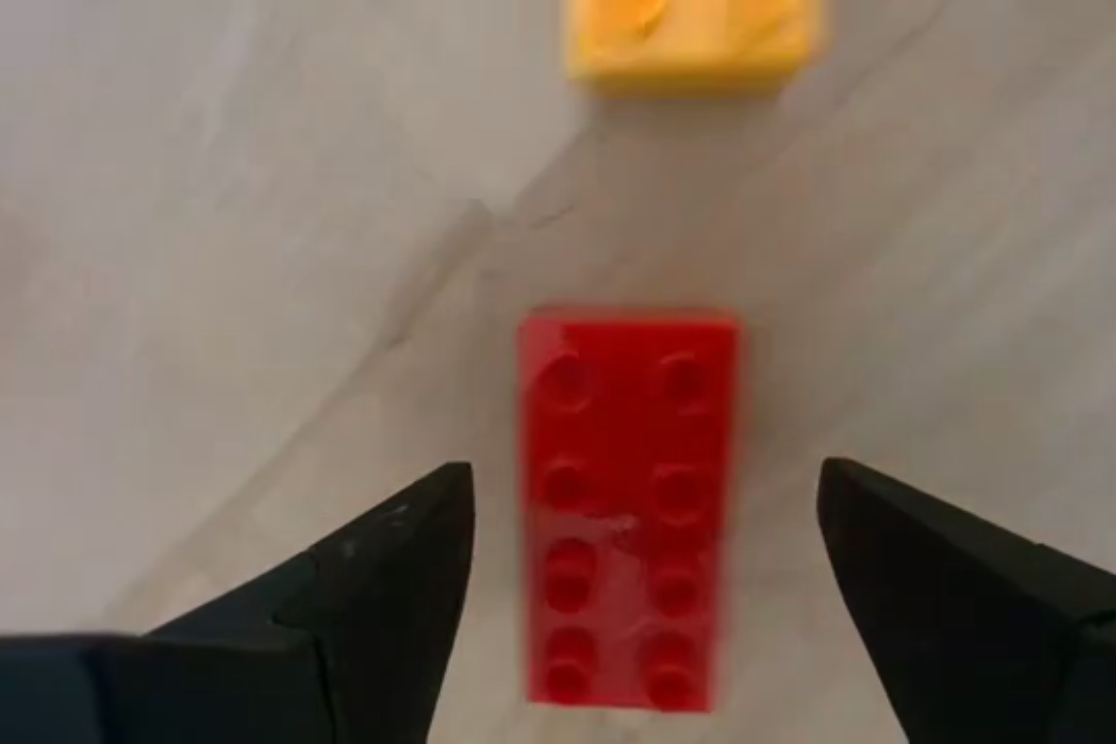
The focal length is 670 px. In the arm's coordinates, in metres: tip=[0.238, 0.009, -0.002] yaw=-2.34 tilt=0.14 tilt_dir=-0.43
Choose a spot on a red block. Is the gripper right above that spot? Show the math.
Red block: at (627, 507)
Where the gripper would land: (645, 495)
Offset right in the picture: about -0.003 m
Offset up in the picture: about 0.004 m
Picture right, in the arm's axes = (cos(yaw), sin(yaw)) = (cos(-2.34), sin(-2.34)) = (-0.696, -0.718)
Picture up, in the arm's axes = (-sin(yaw), cos(yaw)) = (0.718, -0.696)
Move = offset right * picture right + offset up * picture up = -0.003 * (-0.696, -0.718) + 0.004 * (0.718, -0.696) = (0.005, -0.001) m
Target = tip + move = (0.238, 0.009) + (0.005, -0.001) = (0.243, 0.008) m
Distance to move = sqrt(0.005^2 + (-0.001)^2) = 0.005 m
Lined up (within 0.02 m)? 0.005 < 0.02, so yes
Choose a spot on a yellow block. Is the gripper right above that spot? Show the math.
Yellow block: at (695, 42)
Where the gripper would land: (645, 495)
Offset right in the picture: about 0.005 m
Offset up in the picture: about 0.066 m
Picture right, in the arm's axes = (cos(yaw), sin(yaw)) = (cos(-2.34), sin(-2.34)) = (-0.696, -0.718)
Picture up, in the arm's axes = (-sin(yaw), cos(yaw)) = (0.718, -0.696)
Move = offset right * picture right + offset up * picture up = 0.005 * (-0.696, -0.718) + 0.066 * (0.718, -0.696) = (0.044, -0.050) m
Target = tip + move = (0.238, 0.009) + (0.044, -0.050) = (0.282, -0.041) m
Distance to move = sqrt(0.044^2 + (-0.050)^2) = 0.067 m
Lined up (within 0.02 m)? 0.067 >= 0.02, so no
